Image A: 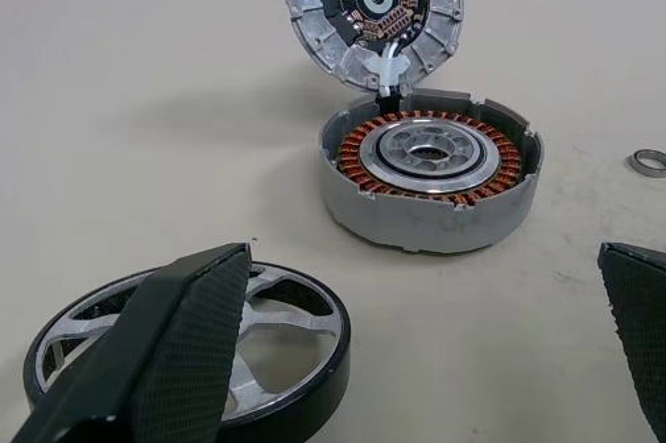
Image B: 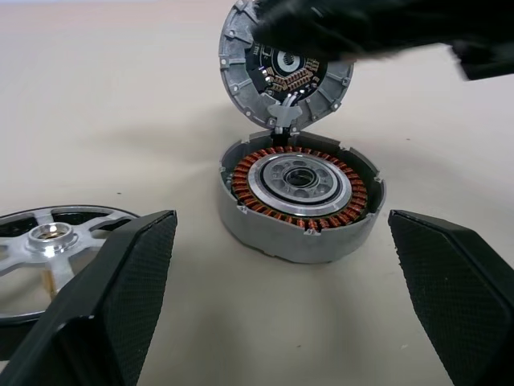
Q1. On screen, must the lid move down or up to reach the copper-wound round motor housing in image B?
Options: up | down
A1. down

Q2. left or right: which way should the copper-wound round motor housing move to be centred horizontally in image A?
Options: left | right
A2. left

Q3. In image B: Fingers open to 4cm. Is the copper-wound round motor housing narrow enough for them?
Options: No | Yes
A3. No

